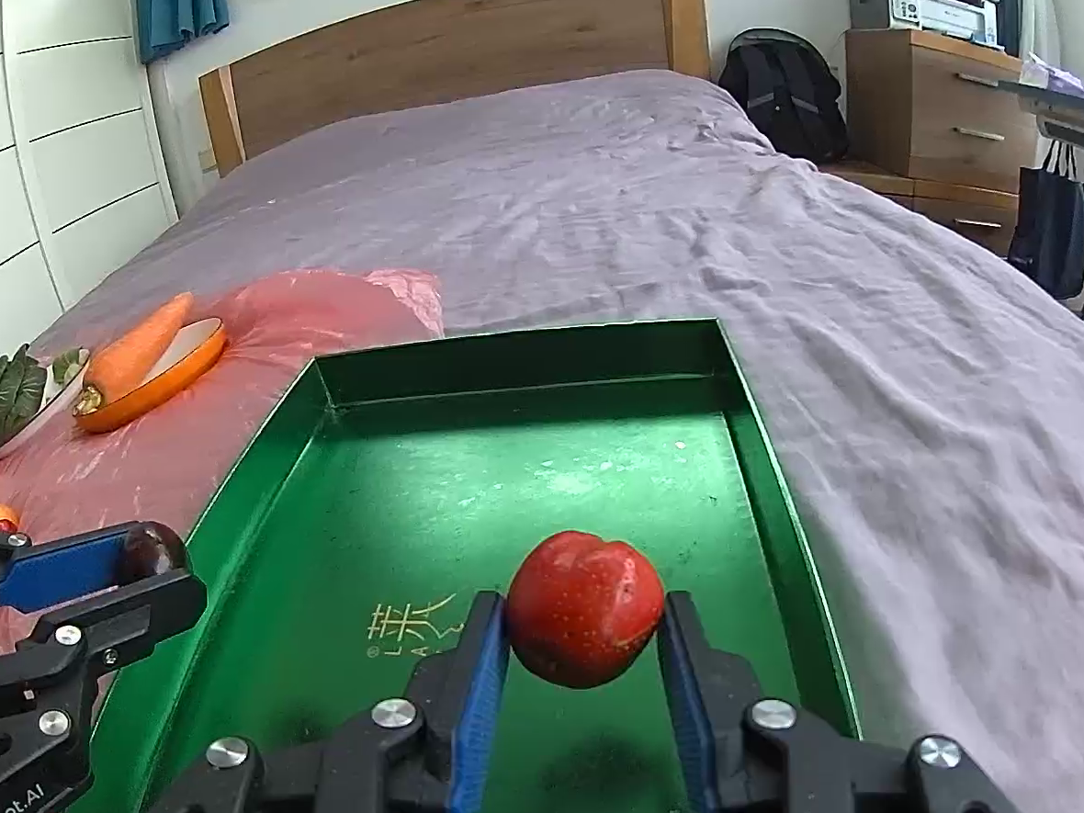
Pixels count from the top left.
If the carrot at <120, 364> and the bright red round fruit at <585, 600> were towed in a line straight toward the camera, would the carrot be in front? No.
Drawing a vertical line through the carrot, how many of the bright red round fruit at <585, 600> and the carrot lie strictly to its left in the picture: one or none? None.
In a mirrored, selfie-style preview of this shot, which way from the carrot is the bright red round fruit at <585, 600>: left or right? Left.
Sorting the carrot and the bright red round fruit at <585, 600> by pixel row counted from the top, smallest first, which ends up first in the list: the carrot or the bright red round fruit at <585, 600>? The carrot.
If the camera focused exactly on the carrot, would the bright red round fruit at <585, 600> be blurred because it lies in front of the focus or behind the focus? In front of the focus.
